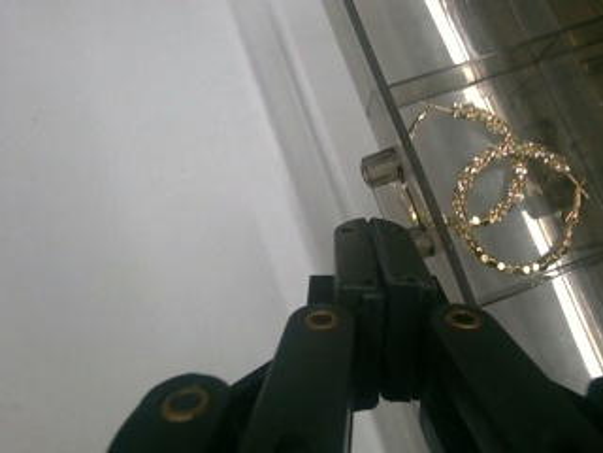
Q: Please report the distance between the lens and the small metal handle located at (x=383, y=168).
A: approximately 10.8 cm
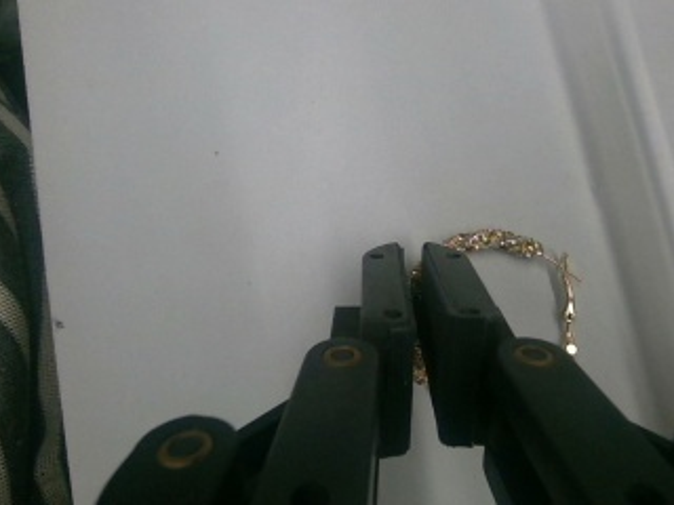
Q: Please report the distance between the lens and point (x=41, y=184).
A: approximately 12.1 cm
